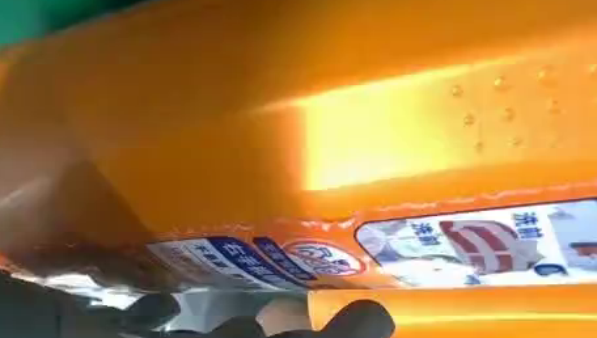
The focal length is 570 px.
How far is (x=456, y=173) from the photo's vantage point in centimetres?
8.5

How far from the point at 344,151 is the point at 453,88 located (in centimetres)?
1.9

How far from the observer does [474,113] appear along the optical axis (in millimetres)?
79

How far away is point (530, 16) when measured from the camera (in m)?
0.07

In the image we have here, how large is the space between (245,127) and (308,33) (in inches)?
0.70

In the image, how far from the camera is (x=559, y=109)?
75 millimetres

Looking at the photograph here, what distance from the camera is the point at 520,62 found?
0.242 ft

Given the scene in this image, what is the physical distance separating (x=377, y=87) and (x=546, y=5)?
0.02 meters

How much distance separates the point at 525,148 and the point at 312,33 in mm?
35

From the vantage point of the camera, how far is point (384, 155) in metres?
0.09

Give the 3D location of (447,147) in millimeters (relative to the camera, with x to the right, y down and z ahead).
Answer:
(21, -3, 83)

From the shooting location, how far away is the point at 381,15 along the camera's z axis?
83mm

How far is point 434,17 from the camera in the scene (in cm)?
7.9

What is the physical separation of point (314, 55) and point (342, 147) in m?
0.01

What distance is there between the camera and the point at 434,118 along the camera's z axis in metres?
0.08

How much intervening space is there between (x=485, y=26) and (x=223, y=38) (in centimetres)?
4.3

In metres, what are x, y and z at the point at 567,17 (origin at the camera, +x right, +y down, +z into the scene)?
(0.031, -0.018, 0.071)

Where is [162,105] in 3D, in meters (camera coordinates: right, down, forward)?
(-0.025, -0.011, 0.101)
